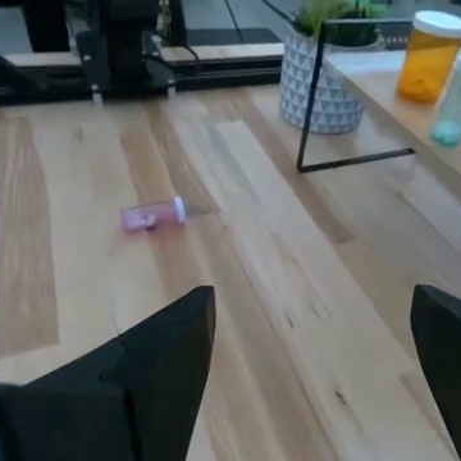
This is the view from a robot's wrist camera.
The small orange bottle @ x=441, y=31 left or right of gripper?
Options: left | right
right
In the image, which vertical direction moves the gripper away from the small orange bottle @ x=441, y=31?
Options: down | up
down
